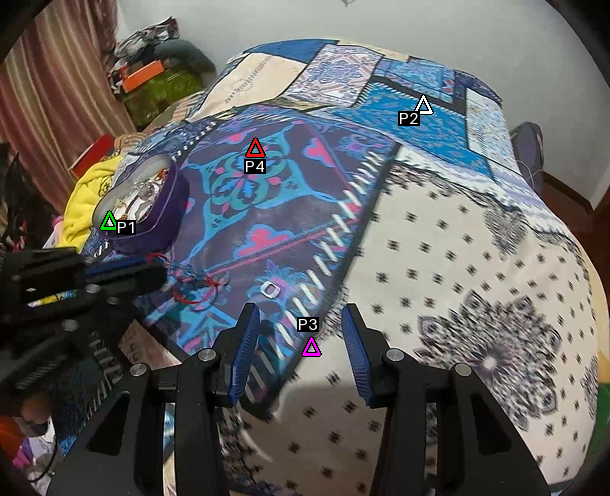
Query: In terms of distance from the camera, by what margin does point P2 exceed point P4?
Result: Roughly 165 mm.
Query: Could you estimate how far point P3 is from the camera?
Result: Maybe 125 mm.
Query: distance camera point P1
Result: Estimated at 170 mm.
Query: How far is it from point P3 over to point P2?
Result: About 497 mm, straight-line.
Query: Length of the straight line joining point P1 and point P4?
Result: About 157 mm.
